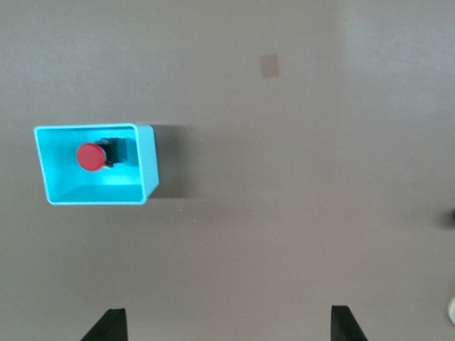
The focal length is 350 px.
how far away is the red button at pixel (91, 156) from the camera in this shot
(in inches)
18 in
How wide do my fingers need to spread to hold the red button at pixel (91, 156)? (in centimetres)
4 cm
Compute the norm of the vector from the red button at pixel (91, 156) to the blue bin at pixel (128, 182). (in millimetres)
96 mm
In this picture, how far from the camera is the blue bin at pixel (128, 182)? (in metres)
0.53 m
